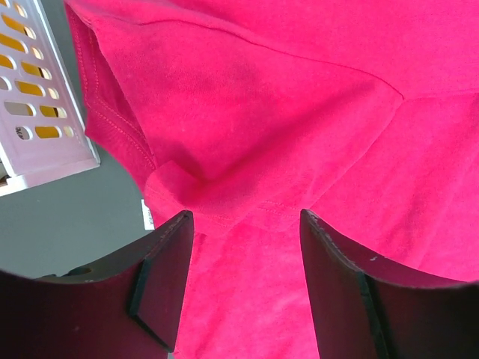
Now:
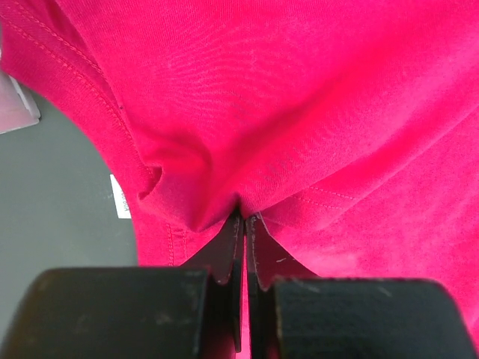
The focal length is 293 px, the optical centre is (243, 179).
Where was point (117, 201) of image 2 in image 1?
[145, 217]
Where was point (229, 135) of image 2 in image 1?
[218, 171]
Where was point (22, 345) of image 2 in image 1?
on the gripper
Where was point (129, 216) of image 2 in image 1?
[152, 227]
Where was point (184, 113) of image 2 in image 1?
[190, 158]
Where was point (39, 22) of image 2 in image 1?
[108, 109]
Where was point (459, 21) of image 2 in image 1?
[349, 101]
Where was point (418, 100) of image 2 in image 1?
[334, 145]
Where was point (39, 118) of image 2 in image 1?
[100, 163]
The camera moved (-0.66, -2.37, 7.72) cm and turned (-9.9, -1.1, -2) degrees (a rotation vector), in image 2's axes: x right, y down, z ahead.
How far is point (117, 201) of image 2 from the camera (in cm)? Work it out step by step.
Same point in image 1: (145, 217)
Lens distortion: small
Corrected for the turn = (145, 217) rotated by (9.9, 1.1, 2) degrees = (151, 163)
Parallax in y = 163 - 201 = -38 px
Pixels from centre = 163 - 179 = -16 px
Depth = (focal length * move down - pixels from centre * move ahead) / parallax = (293 * (-2.37) - (-16) * 7.72) / (-38) = (-694.41 - (-123.52)) / (-38) = -570.89 / (-38) = 15.0 cm
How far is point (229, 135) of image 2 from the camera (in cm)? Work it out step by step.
Same point in image 1: (218, 171)
Lens distortion: small
Corrected for the turn = (218, 171) rotated by (9.9, 1.1, 2) degrees = (224, 119)
Parallax in y = 119 - 135 = -16 px
Pixels from centre = 119 - 179 = -60 px
Depth = (focal length * move down - pixels from centre * move ahead) / parallax = (293 * (-2.37) - (-60) * 7.72) / (-16) = (-694.41 - (-463.2)) / (-16) = -231.21 / (-16) = 14.5 cm
